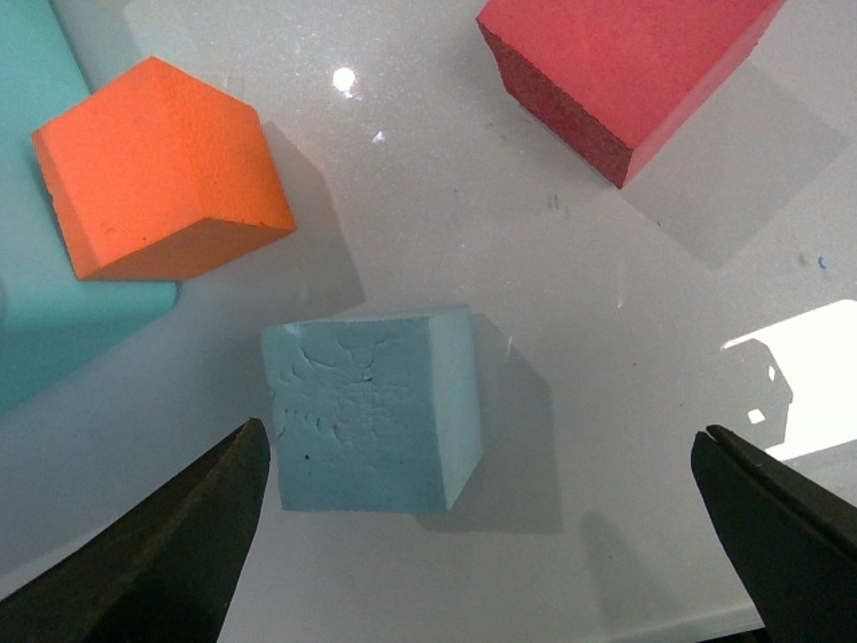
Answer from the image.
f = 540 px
Operator: For a two-finger grasp, how wide is the blue block seen at (376, 401) (m)? Digits only.
Robot: 0.074
